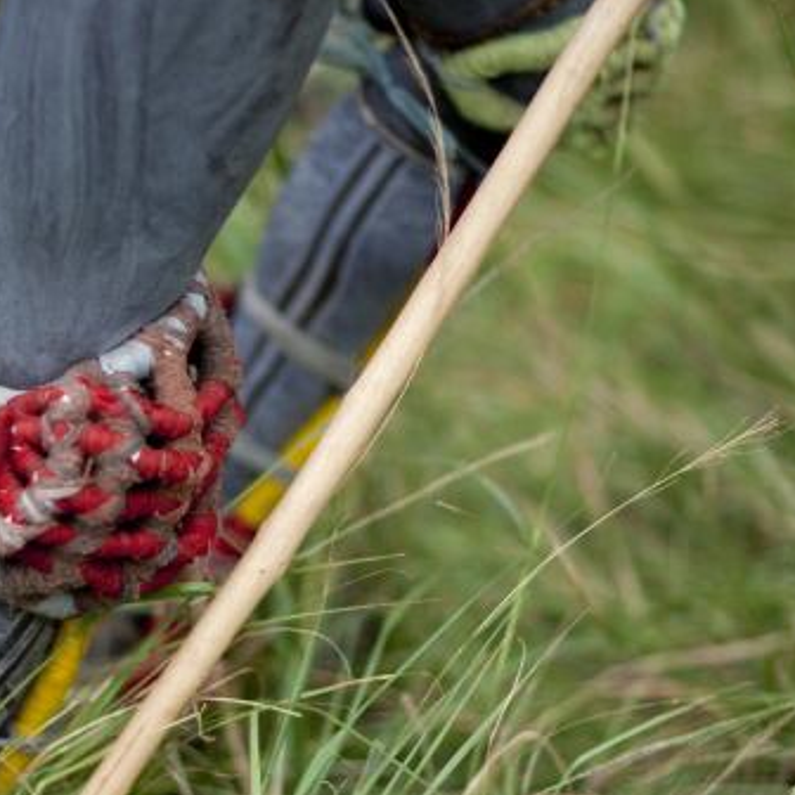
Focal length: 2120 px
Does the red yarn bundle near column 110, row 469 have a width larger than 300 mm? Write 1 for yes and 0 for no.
0
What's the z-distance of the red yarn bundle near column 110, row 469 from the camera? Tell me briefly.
Measured from the camera, the red yarn bundle near column 110, row 469 is 105.8 cm away.
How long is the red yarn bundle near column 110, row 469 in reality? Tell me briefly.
End to end, the red yarn bundle near column 110, row 469 spans about 18.0 cm.
